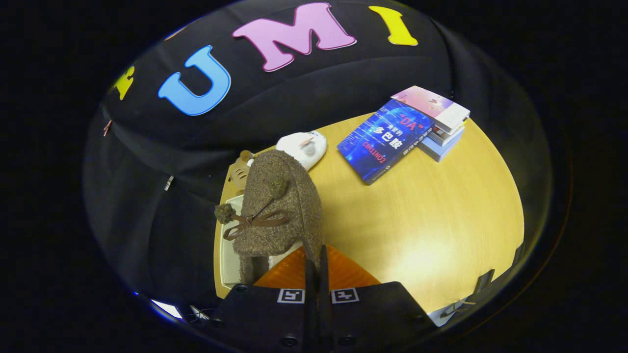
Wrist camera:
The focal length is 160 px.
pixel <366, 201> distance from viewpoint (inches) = 16.0
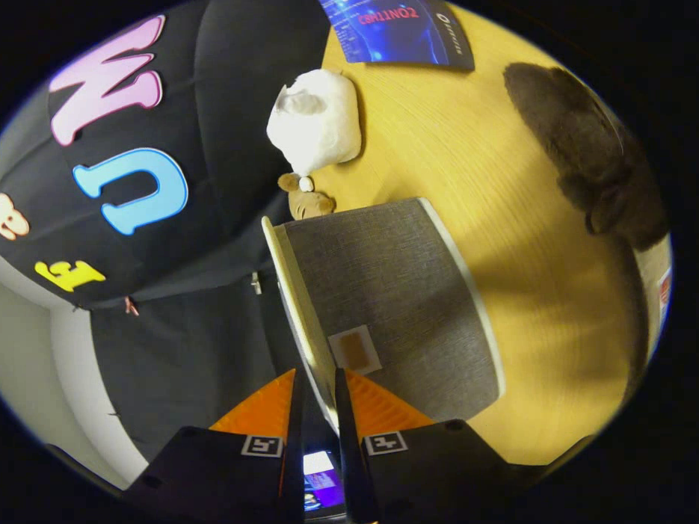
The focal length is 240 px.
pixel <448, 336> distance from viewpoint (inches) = 7.3
